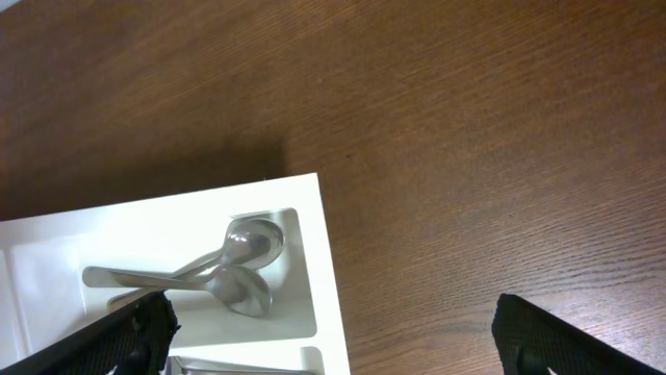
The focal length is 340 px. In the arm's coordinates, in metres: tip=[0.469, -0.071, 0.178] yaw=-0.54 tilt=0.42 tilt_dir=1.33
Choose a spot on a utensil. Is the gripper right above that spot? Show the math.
Utensil: at (253, 246)
Spot straight below the gripper: (360, 223)
Gap right in the picture ≈ -0.085 m
Gap up in the picture ≈ -0.018 m
Picture right, in the arm's axes = (cos(yaw), sin(yaw)) = (cos(-0.54), sin(-0.54)) = (0.858, -0.514)
Picture up, in the arm's axes = (-sin(yaw), cos(yaw)) = (0.514, 0.858)
Move = gap right × picture right + gap up × picture up = -0.085 × (0.858, -0.514) + (-0.018) × (0.514, 0.858) = (-0.082, 0.028) m
Goal = tip + move = (0.469, -0.071) + (-0.082, 0.028) = (0.387, -0.043) m
Length of the move = √((-0.082)² + 0.028²) = 0.087 m
Lined up (within 0.02 m)? 0.087 ≥ 0.02, so no
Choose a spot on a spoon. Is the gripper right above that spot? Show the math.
Spoon: at (234, 282)
Spot straight below the gripper: (360, 223)
Gap right in the picture ≈ -0.101 m
Gap up in the picture ≈ -0.049 m
Picture right, in the arm's axes = (cos(yaw), sin(yaw)) = (cos(-0.54), sin(-0.54)) = (0.858, -0.514)
Picture up, in the arm's axes = (-sin(yaw), cos(yaw)) = (0.514, 0.858)
Move = gap right × picture right + gap up × picture up = -0.101 × (0.858, -0.514) + (-0.049) × (0.514, 0.858) = (-0.112, 0.010) m
Goal = tip + move = (0.469, -0.071) + (-0.112, 0.010) = (0.357, -0.061) m
Length of the move = √((-0.112)² + 0.010²) = 0.112 m
Lined up (within 0.02 m)? 0.112 ≥ 0.02, so no
